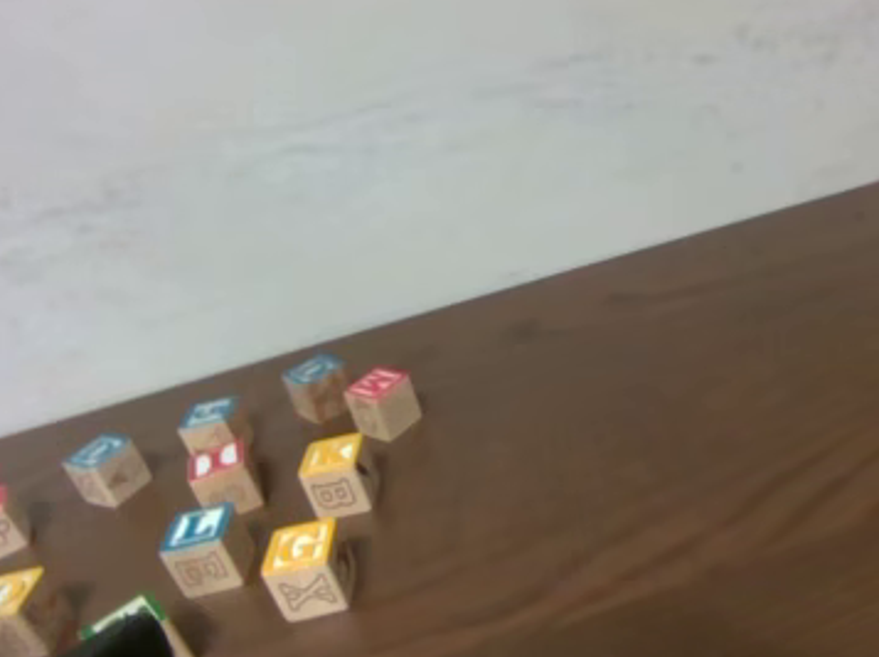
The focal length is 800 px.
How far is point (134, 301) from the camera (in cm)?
56.6
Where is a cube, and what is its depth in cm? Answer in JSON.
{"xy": [205, 549], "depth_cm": 37.0}
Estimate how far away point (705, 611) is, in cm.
31.5
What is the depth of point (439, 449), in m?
0.454
